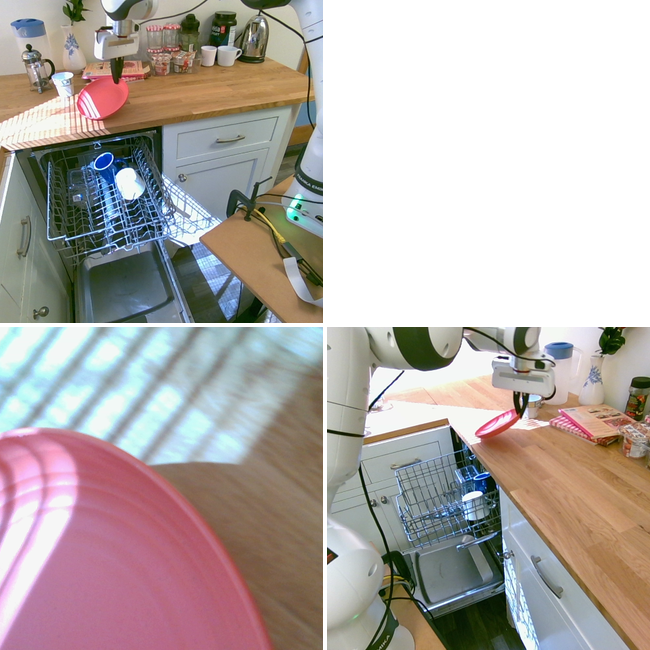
Q: I want to know how far the spot at (214, 358) is from the spot at (177, 372). [mm] Just the number.
A: 19
Q: Where along the depth axis is the spot at (50, 392), counting from the camera? [mm] Just the number.
A: 250
Q: Find the distance between the spot at (214, 358) and the camera. [mm] Just the number.
A: 238
